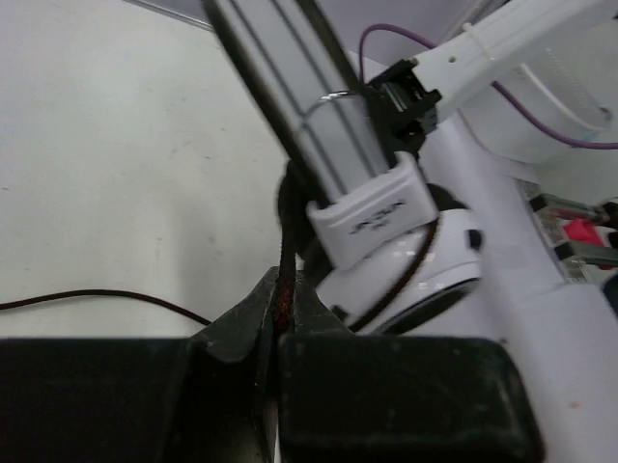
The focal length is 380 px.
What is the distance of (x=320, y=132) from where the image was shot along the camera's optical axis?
13.2 cm

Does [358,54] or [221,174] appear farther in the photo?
[358,54]

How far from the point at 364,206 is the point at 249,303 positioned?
0.06 metres

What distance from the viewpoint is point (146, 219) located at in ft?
1.11

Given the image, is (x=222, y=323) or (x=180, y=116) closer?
(x=222, y=323)

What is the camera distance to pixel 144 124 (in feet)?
1.27

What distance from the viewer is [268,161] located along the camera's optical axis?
0.45 metres

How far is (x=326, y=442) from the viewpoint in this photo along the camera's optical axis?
0.03 meters

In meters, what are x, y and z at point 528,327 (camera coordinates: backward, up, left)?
(-0.547, -0.135, -0.331)

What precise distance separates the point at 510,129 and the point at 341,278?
703 mm

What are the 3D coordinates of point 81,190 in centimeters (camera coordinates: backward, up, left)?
(-32.2, 3.8, 18.9)

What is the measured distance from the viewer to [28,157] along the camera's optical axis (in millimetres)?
314

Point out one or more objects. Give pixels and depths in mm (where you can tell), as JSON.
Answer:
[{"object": "thin cable", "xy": [106, 292]}, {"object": "earcup", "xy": [435, 260], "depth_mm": 163}]

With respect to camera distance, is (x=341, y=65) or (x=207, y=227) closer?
(x=341, y=65)

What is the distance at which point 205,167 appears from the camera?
1.311ft

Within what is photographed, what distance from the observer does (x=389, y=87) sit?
402 millimetres

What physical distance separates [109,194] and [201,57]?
0.813ft

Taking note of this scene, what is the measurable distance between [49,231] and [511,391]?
33.8 centimetres
